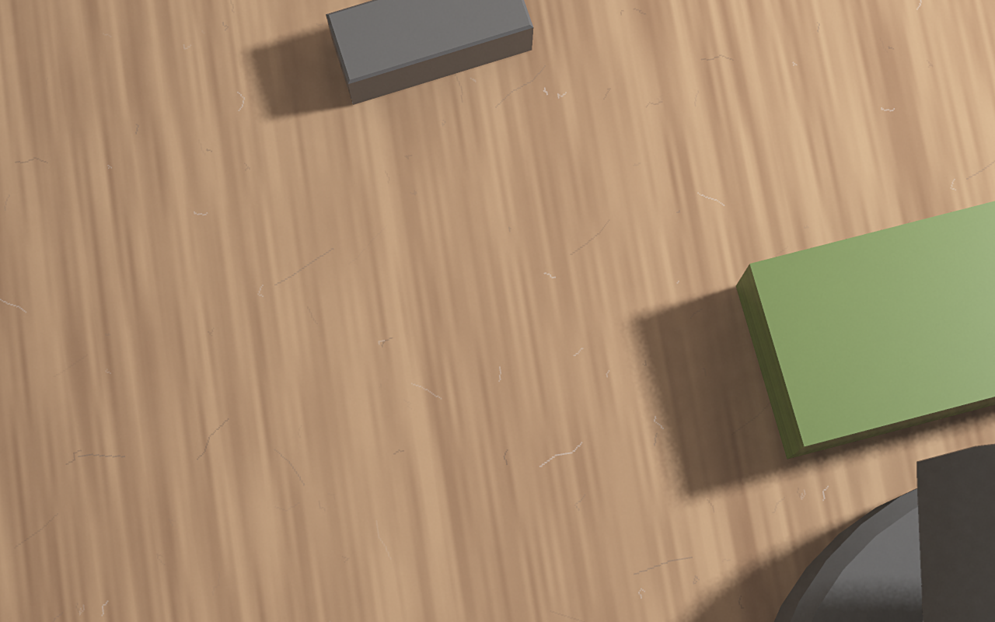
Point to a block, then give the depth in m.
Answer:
(423, 40), 0.464 m

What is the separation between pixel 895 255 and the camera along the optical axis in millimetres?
445

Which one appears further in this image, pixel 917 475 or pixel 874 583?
pixel 874 583

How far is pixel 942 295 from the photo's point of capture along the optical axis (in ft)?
1.455

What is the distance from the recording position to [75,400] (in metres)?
0.463

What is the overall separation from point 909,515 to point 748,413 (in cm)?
5.6

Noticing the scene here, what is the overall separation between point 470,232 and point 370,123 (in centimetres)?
4.1

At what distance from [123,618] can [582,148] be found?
0.172 metres

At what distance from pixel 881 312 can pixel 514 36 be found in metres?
0.120

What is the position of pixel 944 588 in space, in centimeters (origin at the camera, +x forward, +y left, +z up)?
(32.3, -8.1, -5.1)

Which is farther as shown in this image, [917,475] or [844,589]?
[844,589]

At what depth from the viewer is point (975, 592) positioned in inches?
12.26

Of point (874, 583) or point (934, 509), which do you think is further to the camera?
point (874, 583)

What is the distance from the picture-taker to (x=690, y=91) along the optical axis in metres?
0.481

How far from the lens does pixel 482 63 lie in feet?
1.574

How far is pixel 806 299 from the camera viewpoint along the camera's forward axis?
0.443 m

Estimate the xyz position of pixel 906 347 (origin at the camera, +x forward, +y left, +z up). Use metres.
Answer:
(0.441, -0.102, -0.009)

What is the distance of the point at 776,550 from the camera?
456 mm
